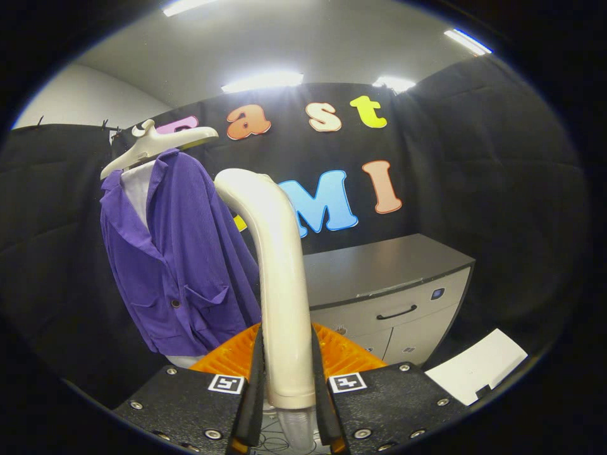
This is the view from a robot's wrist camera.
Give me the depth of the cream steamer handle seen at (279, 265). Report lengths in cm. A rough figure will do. 12
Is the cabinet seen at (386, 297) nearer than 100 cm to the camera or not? yes
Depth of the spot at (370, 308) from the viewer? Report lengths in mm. 422
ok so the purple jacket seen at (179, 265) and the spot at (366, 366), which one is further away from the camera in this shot purple jacket seen at (179, 265)
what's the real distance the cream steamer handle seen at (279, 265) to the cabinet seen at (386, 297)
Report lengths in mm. 389
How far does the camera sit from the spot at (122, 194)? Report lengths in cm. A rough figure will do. 36
